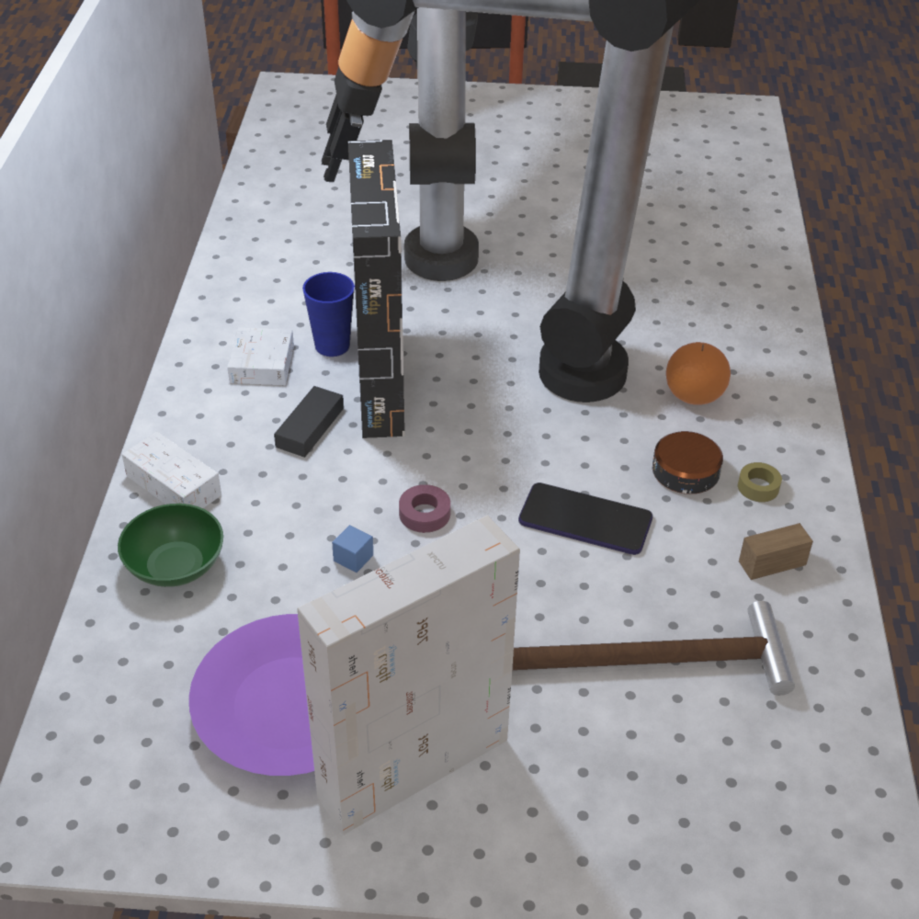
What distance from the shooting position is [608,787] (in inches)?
53.74

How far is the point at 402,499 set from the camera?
64.05 inches

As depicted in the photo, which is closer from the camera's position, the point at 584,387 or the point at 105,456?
the point at 584,387

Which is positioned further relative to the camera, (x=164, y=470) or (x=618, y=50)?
(x=164, y=470)

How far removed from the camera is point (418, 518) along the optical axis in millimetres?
1604

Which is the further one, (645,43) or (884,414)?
(884,414)

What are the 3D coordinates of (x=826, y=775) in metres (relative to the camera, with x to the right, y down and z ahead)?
(0.375, 0.322, 1.379)

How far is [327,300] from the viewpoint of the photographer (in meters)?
1.84

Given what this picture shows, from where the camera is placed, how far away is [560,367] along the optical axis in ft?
5.86

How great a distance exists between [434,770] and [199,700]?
26.0 centimetres

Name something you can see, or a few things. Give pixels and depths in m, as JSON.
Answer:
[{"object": "block", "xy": [309, 421], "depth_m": 1.717}, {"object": "box", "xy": [410, 671], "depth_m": 1.213}]

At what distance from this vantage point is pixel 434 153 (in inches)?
72.68

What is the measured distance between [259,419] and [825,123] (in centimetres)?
270.5

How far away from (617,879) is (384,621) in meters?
0.37

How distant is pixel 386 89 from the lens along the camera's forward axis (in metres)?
2.38

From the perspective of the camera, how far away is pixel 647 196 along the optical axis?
7.041ft

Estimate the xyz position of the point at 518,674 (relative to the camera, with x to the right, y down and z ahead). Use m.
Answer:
(0.064, 0.233, 1.465)

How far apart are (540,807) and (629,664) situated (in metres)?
0.20
